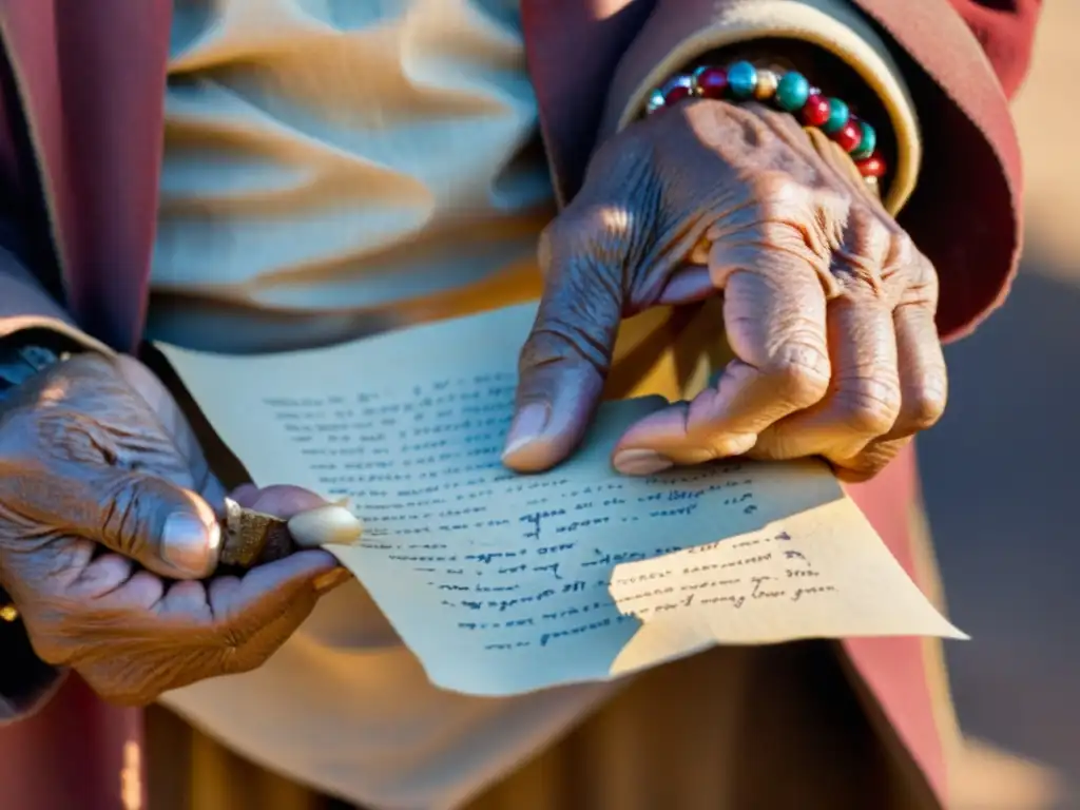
Tell me the distance between the camera and the beaded bracelet. A rough figure will do.

about 20 inches

Depth estimate for the yellowed paper, please. A rough figure will do.

about 18 inches

What's the physical length of the yellowed paper? A rough figure will do.

about 8 inches

